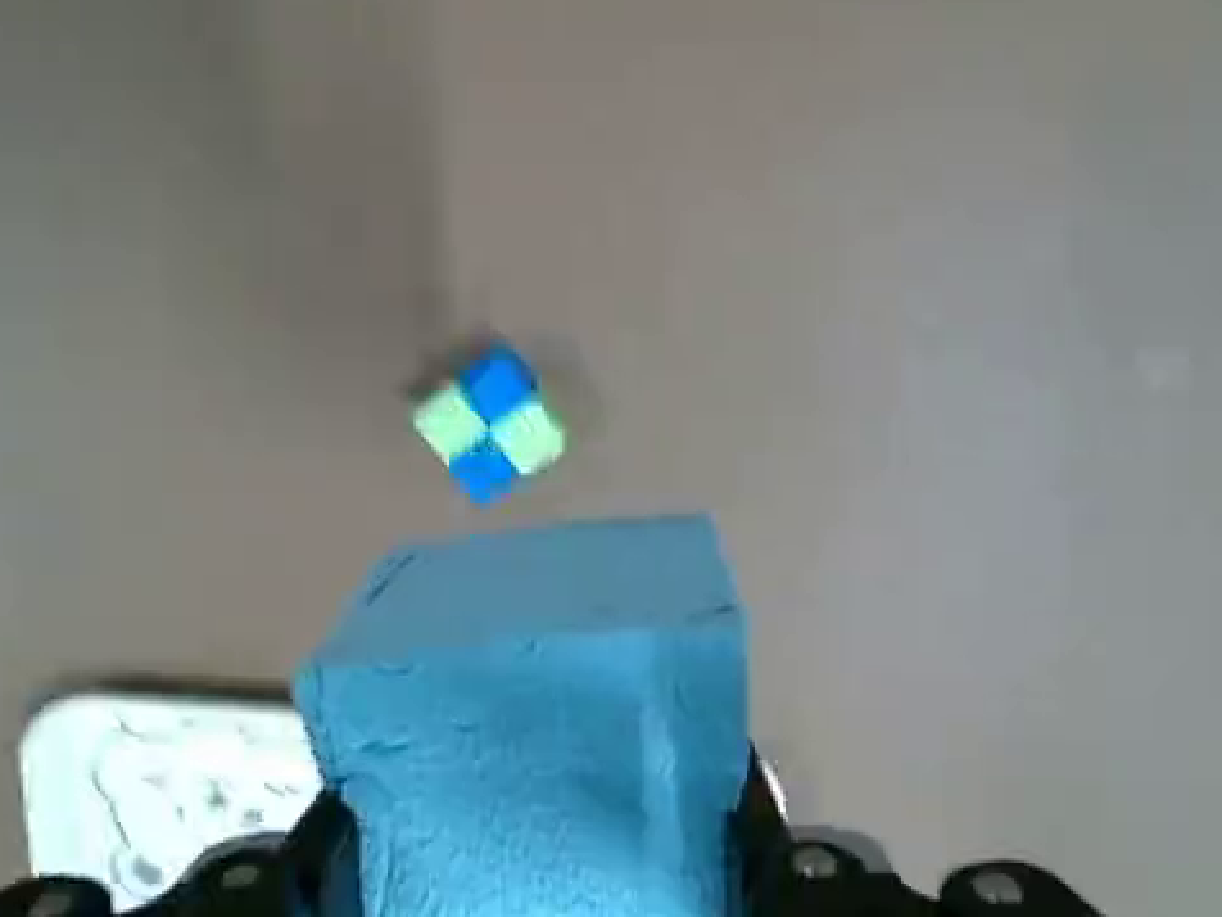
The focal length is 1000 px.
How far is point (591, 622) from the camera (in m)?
0.127
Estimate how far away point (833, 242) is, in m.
0.340
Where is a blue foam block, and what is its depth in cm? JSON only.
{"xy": [519, 699], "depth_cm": 12.4}
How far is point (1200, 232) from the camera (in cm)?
33.5
